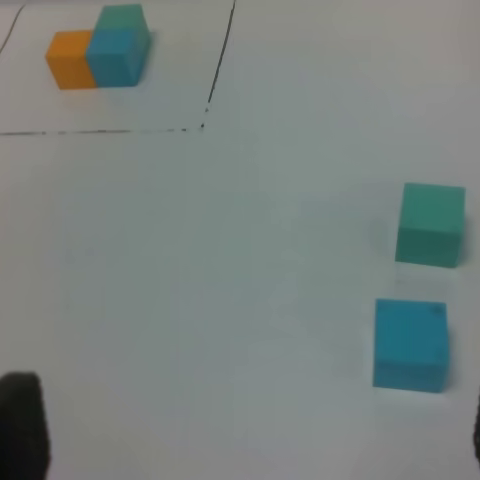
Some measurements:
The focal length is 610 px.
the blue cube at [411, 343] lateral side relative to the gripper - Right
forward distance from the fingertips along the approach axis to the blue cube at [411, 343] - 19.7 cm
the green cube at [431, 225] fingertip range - 30.2 cm
